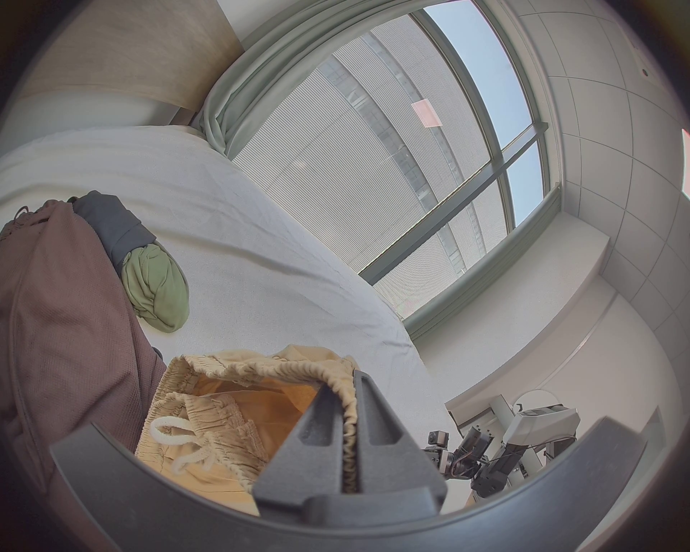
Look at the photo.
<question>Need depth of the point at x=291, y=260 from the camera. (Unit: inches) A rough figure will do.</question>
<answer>26 in.</answer>
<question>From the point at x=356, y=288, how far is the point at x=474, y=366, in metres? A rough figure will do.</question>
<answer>1.52 m.</answer>
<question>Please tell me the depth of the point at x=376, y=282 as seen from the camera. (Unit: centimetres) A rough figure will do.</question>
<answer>154 cm.</answer>
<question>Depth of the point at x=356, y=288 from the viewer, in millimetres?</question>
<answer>1114 mm.</answer>
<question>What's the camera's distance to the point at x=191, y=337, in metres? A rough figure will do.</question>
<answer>0.21 m.</answer>
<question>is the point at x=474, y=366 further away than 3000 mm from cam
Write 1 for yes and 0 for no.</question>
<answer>0</answer>
